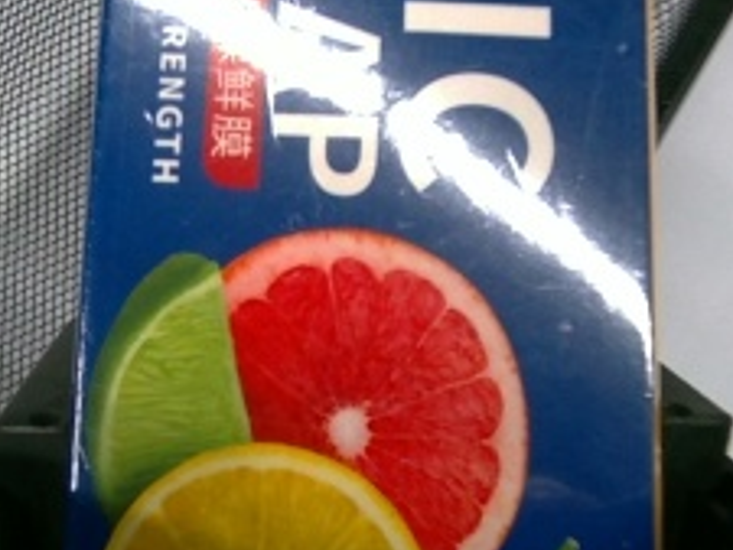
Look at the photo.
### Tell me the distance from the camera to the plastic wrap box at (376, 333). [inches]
2.8

